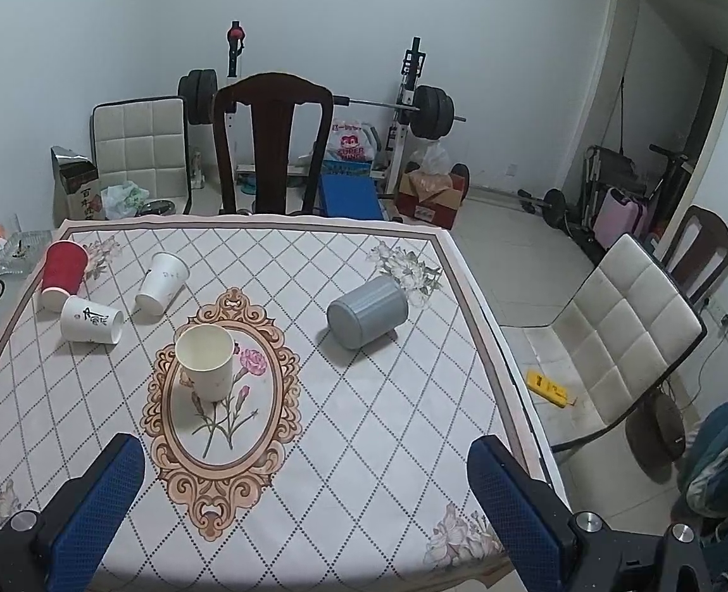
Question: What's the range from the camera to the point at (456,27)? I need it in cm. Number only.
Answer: 197.0

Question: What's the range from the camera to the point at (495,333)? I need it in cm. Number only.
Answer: 67.3

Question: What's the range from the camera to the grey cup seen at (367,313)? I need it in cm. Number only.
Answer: 54.8

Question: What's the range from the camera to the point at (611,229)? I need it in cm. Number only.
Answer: 236.0

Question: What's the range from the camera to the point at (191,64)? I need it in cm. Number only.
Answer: 182.7

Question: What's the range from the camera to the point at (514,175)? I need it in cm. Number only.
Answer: 279.1

